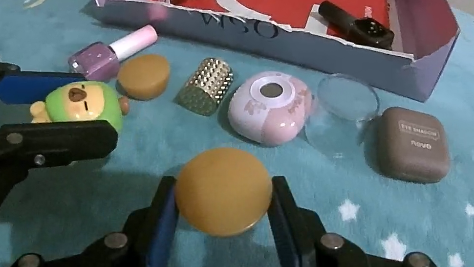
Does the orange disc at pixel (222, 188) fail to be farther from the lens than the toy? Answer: yes
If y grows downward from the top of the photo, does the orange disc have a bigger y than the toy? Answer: yes
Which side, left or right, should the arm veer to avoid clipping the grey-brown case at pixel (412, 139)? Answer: left
